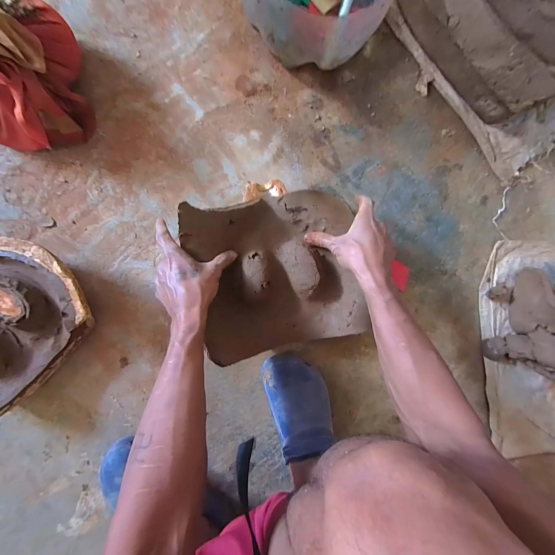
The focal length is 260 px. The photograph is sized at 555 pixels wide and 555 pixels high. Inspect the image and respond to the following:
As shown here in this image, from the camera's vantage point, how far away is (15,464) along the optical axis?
44.7cm

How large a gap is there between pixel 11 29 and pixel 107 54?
13.6 centimetres

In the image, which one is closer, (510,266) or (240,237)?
(240,237)

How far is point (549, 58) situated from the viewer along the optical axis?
1.187 ft

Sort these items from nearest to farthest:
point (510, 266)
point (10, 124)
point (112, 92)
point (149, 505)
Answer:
point (149, 505) → point (10, 124) → point (112, 92) → point (510, 266)

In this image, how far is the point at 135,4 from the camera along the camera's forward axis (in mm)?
429

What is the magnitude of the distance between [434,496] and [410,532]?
20 millimetres

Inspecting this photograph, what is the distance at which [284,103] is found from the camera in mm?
471

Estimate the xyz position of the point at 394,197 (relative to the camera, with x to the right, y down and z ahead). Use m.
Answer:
(0.230, -0.158, 0.503)

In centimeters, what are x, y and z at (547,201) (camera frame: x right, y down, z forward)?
(56.6, -15.8, 53.5)

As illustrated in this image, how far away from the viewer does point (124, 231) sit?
1.484ft

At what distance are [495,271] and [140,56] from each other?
2.551 ft

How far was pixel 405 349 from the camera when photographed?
321mm

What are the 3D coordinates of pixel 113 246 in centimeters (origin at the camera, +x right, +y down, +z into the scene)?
(-29.1, -5.5, 45.2)

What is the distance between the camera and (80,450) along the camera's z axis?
1.497 ft

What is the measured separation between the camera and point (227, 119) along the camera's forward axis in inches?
18.19

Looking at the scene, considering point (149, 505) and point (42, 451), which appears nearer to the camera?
point (149, 505)

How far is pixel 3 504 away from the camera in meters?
0.449

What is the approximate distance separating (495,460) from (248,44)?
686mm

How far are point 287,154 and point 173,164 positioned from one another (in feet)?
0.676

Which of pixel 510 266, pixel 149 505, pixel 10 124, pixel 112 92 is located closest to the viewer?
pixel 149 505

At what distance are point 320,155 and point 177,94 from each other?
0.273 m

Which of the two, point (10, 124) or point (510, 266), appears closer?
point (10, 124)
